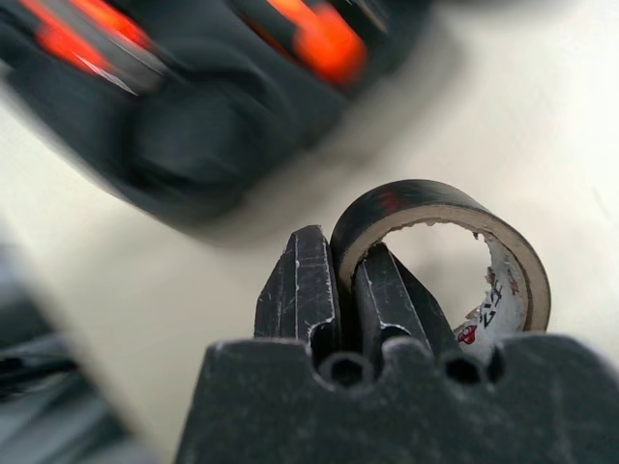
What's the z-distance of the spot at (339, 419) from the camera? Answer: Approx. 0.049 metres
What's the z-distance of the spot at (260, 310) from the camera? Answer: Approx. 0.070 metres
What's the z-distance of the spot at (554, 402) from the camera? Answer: Approx. 0.050 metres
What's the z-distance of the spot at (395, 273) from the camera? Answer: Approx. 0.076 metres
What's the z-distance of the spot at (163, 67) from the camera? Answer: Approx. 0.136 metres
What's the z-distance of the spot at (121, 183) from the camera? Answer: Approx. 0.112 metres
